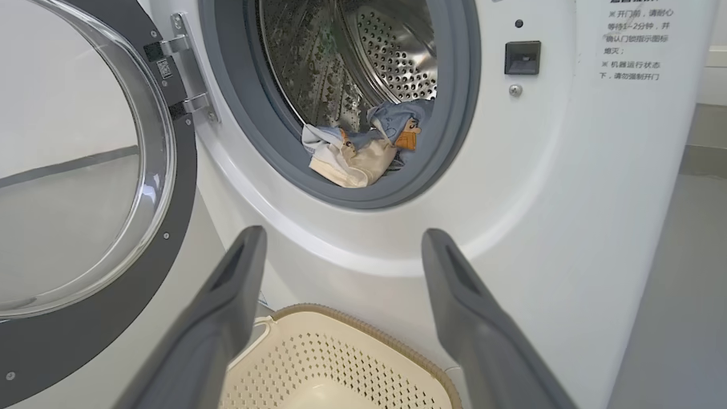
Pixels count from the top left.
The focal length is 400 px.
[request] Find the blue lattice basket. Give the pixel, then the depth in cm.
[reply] I can't see the blue lattice basket here.
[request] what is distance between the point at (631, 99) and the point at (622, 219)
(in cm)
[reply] Around 7.9 centimeters.
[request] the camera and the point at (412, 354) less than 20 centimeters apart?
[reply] No
